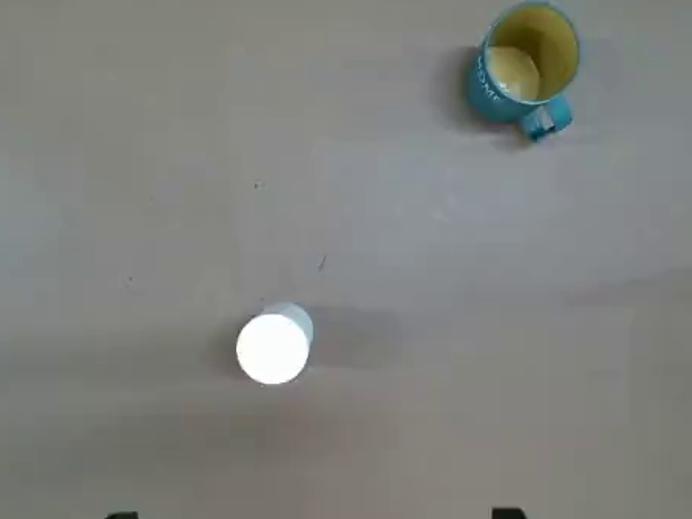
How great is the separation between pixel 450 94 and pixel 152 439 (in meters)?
0.455

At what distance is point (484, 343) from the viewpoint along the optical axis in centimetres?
59.1

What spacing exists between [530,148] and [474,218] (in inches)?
3.44

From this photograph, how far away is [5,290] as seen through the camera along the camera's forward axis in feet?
1.944

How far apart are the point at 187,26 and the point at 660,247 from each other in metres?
0.513

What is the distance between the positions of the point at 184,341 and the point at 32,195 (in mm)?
206

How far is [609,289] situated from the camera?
590 mm

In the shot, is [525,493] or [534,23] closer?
[534,23]

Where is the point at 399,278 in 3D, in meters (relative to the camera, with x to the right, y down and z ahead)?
(0.054, 0.020, 0.591)

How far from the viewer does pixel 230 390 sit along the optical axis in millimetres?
593

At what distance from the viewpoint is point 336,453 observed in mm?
593

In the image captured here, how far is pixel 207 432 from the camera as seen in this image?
0.593 m

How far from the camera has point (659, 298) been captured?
0.590 m

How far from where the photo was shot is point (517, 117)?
0.556 metres

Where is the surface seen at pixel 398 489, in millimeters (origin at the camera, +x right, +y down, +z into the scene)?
(54, 236, 593)

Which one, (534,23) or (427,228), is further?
(427,228)

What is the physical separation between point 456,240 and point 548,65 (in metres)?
0.180

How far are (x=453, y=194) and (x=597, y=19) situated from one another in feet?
0.717

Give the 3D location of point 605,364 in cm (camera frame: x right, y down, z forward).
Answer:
(26.3, 10.7, 59.1)

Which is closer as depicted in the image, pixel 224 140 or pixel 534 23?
pixel 534 23

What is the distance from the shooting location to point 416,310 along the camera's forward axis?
59.2cm
